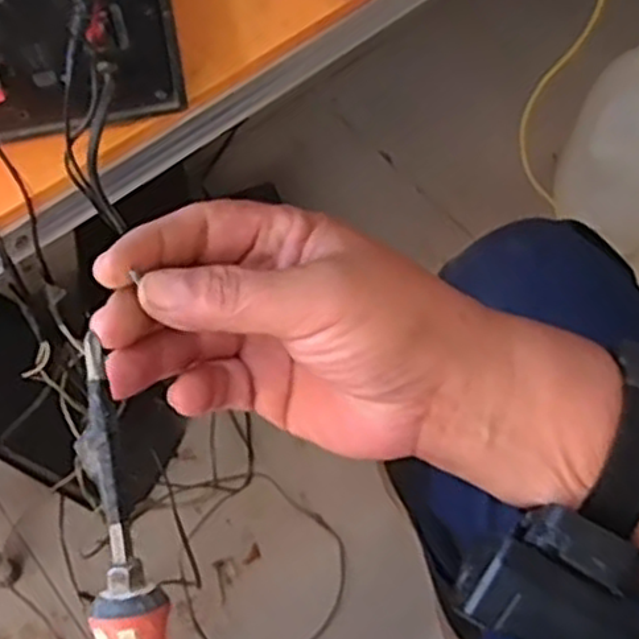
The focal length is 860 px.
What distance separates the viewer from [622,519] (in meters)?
0.304

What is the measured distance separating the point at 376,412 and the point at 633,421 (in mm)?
89

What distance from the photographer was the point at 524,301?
1.646 feet

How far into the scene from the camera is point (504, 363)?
0.303m

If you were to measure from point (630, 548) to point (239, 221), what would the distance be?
0.175 m

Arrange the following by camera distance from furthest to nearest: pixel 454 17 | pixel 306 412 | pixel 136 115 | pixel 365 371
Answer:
pixel 454 17 → pixel 136 115 → pixel 306 412 → pixel 365 371

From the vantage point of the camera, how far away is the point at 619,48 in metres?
1.209

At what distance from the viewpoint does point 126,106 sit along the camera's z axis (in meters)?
0.422

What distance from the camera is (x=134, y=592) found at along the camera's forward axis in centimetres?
27.0

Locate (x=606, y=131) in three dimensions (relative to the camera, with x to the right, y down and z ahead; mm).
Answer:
(300, -198, 902)

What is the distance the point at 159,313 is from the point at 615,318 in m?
0.290

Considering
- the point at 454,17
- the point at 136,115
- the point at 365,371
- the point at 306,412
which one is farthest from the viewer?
the point at 454,17

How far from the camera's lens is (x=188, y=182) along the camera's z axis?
105.6 centimetres

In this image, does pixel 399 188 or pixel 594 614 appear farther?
pixel 399 188

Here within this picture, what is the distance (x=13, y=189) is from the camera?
0.419m

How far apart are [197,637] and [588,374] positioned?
61.8 cm

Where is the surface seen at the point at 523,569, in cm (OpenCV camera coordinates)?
(6.8, 8.3, 29.8)

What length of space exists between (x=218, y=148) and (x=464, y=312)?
807 millimetres

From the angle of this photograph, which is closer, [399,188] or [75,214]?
[75,214]

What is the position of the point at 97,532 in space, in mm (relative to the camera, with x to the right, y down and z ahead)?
(-225, 214, 879)

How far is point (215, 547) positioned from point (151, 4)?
622mm

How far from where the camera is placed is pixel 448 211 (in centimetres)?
108.6

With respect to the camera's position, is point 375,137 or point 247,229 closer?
point 247,229
